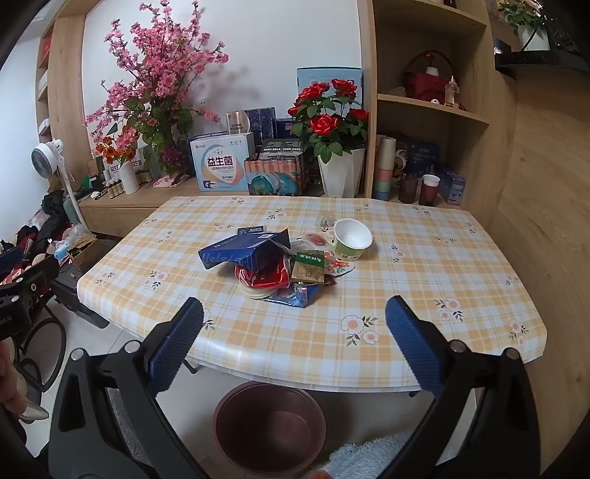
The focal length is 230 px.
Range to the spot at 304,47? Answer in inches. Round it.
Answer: ~30 in.
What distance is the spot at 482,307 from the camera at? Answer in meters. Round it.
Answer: ~0.33 m.
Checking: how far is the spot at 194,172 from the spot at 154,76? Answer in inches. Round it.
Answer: ~23 in.
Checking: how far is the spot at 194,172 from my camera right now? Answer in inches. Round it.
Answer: ~45 in.
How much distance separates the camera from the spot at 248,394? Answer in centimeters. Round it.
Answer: ~47 cm.
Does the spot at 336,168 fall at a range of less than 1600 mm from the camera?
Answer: Yes.
